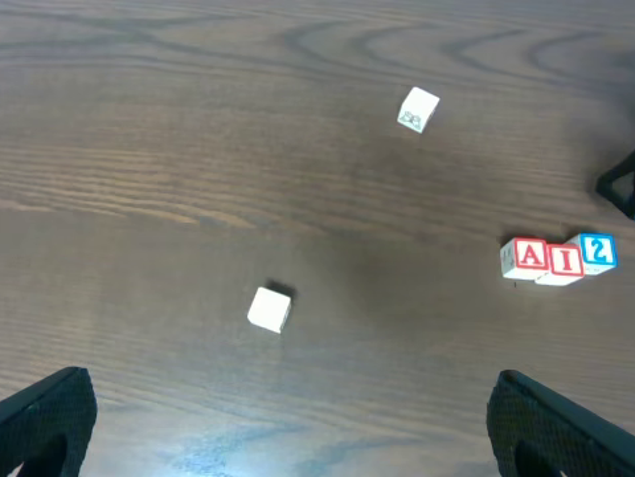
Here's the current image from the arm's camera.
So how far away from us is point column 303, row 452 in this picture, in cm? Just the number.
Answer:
36.9
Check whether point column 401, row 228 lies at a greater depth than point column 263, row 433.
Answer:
yep
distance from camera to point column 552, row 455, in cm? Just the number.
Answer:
7.7
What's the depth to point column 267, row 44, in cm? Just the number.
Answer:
52.6
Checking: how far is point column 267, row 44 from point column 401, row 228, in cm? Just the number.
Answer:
28.4
